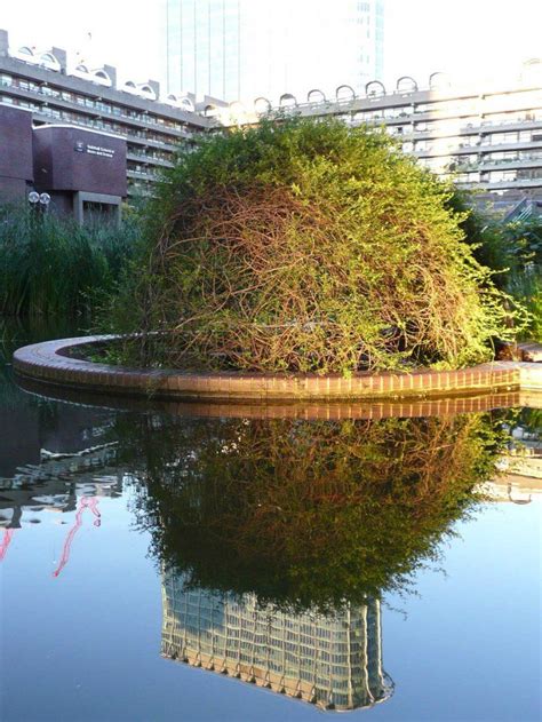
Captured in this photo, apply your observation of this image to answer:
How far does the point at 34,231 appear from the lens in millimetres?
15586

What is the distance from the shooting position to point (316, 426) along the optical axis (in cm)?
579

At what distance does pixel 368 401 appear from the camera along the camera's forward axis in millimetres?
6762

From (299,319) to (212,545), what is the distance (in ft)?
12.2

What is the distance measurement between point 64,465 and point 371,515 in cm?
190

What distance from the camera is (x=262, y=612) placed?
271cm

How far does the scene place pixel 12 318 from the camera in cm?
1612

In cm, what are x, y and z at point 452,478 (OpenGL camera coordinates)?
(94, -61, -438)

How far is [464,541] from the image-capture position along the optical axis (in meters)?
3.47

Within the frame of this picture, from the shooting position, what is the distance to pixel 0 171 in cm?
3472

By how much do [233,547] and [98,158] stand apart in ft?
130

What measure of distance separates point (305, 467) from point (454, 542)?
1279 millimetres

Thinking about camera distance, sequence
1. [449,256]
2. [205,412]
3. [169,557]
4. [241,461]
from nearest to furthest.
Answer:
1. [169,557]
2. [241,461]
3. [205,412]
4. [449,256]

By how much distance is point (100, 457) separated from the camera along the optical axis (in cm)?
493

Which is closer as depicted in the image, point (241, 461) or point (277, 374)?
point (241, 461)

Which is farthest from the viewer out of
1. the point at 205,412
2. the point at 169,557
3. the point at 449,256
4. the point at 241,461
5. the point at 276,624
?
the point at 449,256

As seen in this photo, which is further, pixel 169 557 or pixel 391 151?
pixel 391 151

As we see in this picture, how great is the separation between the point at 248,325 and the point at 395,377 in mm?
1265

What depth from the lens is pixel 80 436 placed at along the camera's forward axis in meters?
5.52

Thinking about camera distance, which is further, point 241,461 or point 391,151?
point 391,151

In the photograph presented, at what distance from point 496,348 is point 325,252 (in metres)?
2.70

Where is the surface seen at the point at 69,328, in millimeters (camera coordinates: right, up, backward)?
(-3302, 524, -13852)

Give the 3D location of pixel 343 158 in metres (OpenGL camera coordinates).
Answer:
(0.63, 1.76, -7.38)
